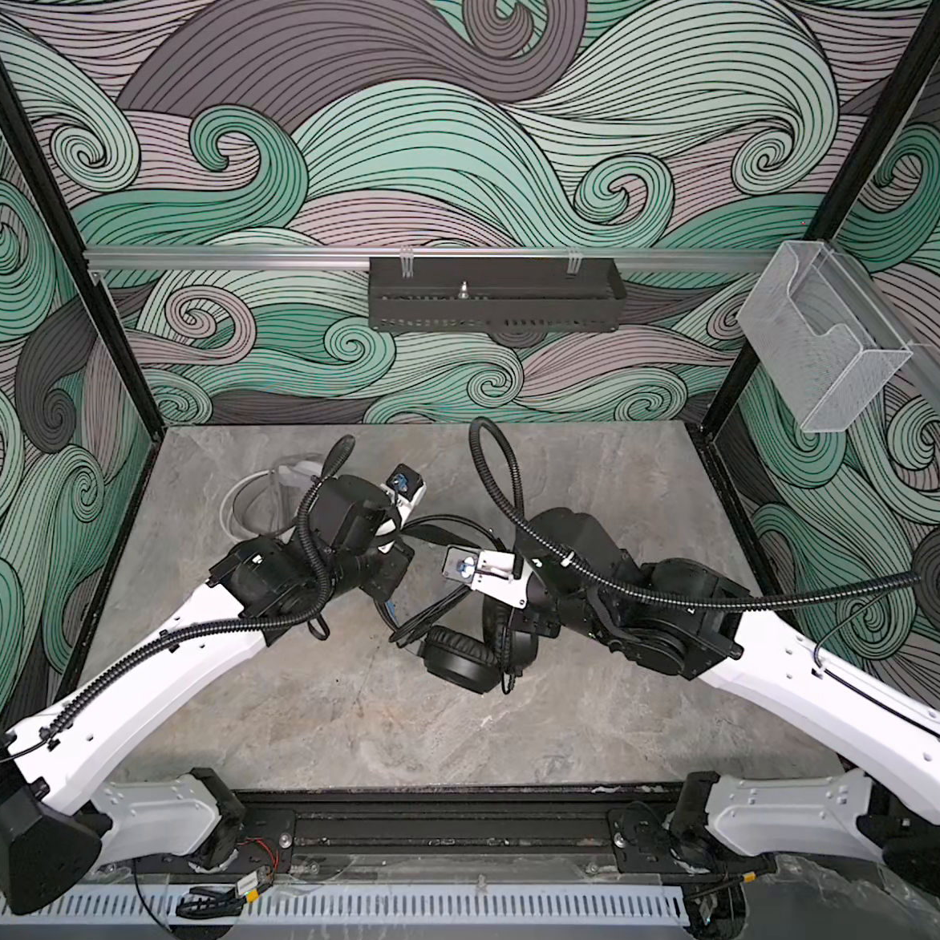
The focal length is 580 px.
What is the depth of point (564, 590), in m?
0.493
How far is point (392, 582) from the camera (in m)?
0.647
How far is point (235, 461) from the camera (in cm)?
119.2
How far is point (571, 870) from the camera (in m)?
0.729
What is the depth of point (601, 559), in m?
0.476
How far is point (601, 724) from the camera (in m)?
0.853
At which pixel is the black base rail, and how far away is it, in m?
(286, 832), 0.750 m
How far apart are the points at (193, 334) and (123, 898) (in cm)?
89.0
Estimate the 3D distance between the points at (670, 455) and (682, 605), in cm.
86.0
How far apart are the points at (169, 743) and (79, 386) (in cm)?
61.0
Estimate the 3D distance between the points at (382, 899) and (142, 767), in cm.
37.1
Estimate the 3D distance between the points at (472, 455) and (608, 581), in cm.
15.1
